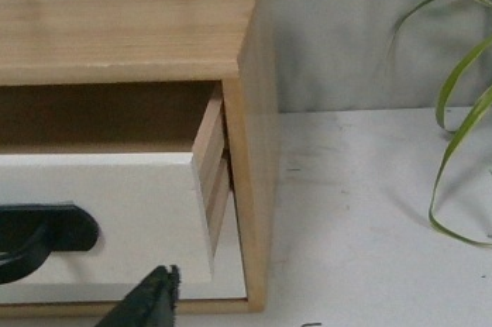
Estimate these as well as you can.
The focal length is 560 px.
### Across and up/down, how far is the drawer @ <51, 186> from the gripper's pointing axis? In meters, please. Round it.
left: 0.13, down: 0.08

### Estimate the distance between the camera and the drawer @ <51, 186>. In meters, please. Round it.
0.27

